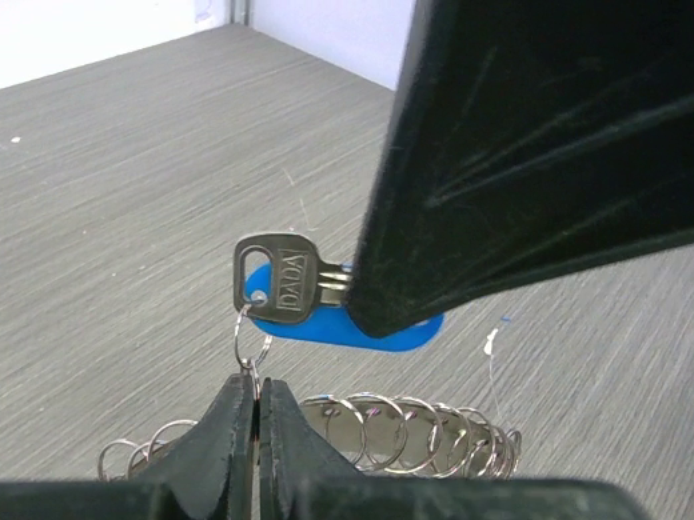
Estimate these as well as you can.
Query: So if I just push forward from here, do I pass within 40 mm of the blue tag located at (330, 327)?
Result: Yes
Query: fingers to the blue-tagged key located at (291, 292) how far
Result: 3.0 cm
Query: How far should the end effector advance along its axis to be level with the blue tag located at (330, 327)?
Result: 0.8 cm
